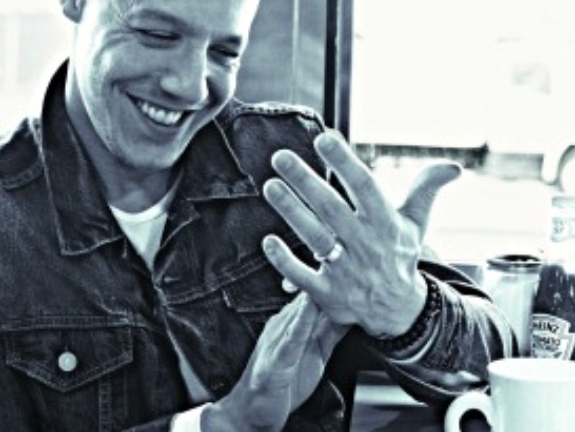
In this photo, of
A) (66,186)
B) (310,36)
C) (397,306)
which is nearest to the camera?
(397,306)

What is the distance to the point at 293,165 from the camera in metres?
1.55

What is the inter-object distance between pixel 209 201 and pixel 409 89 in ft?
1.74

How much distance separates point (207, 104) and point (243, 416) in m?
0.45

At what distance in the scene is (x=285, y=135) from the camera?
2.13 m

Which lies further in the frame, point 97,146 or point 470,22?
point 470,22

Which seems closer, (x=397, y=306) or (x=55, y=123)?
(x=397, y=306)

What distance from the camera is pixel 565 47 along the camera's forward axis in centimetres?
235

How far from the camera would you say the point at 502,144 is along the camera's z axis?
7.87 feet

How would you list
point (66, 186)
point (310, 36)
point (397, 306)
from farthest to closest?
1. point (310, 36)
2. point (66, 186)
3. point (397, 306)

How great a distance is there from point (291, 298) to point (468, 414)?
37 centimetres

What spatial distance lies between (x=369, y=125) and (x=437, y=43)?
0.60 feet

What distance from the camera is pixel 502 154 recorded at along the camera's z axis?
7.87 ft

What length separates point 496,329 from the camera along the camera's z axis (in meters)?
1.84

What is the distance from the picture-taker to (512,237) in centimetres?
238

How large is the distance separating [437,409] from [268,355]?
0.25 metres

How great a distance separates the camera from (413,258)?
1.62m

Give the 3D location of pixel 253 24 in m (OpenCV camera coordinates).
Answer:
(-0.06, -0.32, 2.33)

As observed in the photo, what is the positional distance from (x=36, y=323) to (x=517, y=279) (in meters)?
0.66

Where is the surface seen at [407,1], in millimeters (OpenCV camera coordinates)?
(207, -371, 2386)

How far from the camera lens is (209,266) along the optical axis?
2003 millimetres

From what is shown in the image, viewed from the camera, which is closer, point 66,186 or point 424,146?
point 66,186

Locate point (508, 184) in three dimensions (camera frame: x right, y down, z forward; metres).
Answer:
(0.38, -0.05, 2.39)
